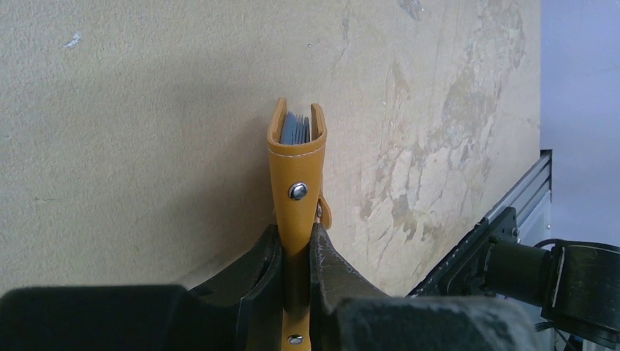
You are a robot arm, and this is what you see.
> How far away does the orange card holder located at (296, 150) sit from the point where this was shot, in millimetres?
about 98 millimetres
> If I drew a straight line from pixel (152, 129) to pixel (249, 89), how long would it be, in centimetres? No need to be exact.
about 5 centimetres
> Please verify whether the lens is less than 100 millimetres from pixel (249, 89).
no
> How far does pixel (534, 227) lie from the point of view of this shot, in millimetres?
about 522 millimetres
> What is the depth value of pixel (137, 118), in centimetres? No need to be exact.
about 13 centimetres
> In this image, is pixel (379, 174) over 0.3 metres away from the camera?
no
